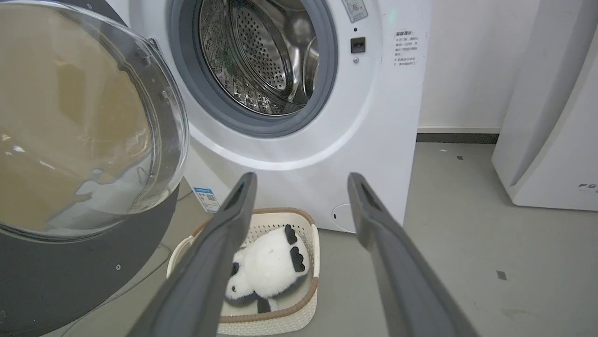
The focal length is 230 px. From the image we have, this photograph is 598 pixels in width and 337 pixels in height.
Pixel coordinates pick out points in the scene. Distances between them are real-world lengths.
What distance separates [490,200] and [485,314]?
34.8 centimetres

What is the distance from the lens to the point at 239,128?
1.760 feet

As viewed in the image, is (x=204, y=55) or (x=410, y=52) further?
(x=204, y=55)

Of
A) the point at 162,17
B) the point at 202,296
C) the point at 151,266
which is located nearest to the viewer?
the point at 202,296

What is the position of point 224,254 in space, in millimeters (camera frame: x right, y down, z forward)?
(-24, 29, 74)

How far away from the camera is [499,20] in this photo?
0.636 meters

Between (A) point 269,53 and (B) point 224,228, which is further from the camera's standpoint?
(A) point 269,53

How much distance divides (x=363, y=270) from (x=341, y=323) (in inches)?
5.27

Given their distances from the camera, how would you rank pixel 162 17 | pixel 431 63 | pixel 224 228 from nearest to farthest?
pixel 224 228 < pixel 162 17 < pixel 431 63

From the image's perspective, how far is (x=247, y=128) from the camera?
529 millimetres

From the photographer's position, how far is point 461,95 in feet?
2.591

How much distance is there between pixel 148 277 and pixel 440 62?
1131 mm

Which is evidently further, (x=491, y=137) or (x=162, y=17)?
(x=491, y=137)

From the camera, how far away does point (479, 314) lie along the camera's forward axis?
444 millimetres

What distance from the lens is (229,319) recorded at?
1.253ft

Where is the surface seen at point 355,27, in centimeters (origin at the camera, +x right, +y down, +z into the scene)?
(8.7, -20.9, 34.5)

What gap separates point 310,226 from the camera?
0.503m

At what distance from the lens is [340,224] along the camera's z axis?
609mm

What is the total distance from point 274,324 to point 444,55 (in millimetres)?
892

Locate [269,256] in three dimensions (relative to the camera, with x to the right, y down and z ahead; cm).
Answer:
(-6.2, 19.5, 49.3)

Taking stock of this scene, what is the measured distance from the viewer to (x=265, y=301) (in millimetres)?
499

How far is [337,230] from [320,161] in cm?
23.4

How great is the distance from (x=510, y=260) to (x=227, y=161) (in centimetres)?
71.7
